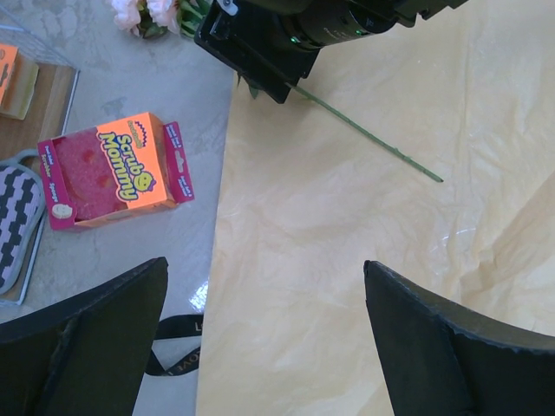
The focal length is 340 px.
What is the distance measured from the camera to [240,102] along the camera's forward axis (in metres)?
0.409

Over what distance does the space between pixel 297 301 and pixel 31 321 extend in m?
0.317

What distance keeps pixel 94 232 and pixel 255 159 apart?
0.212 m

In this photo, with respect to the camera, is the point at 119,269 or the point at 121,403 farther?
the point at 119,269

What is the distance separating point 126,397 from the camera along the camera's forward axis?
0.108 metres

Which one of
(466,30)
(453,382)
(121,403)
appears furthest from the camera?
(466,30)

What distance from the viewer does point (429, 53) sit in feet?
1.327

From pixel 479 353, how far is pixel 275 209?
1.091 ft

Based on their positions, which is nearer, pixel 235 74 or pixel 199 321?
pixel 199 321

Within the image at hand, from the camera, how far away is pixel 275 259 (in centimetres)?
38.4

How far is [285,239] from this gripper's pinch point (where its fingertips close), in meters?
0.239

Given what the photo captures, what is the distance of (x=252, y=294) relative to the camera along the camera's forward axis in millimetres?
381

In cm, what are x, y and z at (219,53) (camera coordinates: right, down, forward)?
(-5.2, -13.0, 27.7)

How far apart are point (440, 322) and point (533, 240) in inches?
14.77

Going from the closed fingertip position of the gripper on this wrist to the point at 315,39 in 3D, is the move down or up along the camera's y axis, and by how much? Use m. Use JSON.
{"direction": "up", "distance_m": 0.146}

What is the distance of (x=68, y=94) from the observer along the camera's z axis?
1.375ft

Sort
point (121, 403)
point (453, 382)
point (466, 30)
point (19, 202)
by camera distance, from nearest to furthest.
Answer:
1. point (453, 382)
2. point (121, 403)
3. point (19, 202)
4. point (466, 30)

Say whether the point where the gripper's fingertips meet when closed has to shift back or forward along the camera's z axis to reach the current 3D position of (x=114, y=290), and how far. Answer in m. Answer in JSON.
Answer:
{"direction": "back", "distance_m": 0.045}

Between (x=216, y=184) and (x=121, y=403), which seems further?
(x=216, y=184)

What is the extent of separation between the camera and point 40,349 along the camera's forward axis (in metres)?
0.069

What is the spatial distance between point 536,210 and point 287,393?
34.3 cm

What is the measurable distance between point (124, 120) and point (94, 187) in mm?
81

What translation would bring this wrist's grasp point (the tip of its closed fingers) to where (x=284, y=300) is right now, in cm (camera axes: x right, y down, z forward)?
(1.0, 7.6, 23.0)

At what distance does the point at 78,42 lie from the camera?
1.423 feet

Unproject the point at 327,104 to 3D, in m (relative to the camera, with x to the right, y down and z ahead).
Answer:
(0.053, -0.127, 0.404)

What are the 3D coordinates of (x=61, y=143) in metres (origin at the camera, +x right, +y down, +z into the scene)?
(-0.249, -0.076, 0.376)

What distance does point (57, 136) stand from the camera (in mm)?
408
